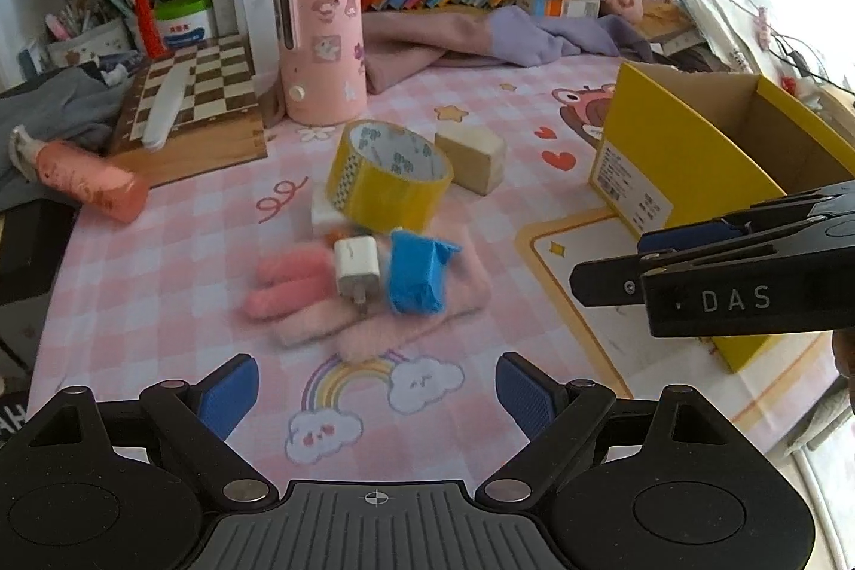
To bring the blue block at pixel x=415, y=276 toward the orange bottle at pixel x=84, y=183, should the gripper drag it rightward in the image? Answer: no
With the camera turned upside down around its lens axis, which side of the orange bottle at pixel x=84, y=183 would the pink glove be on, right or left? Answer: left
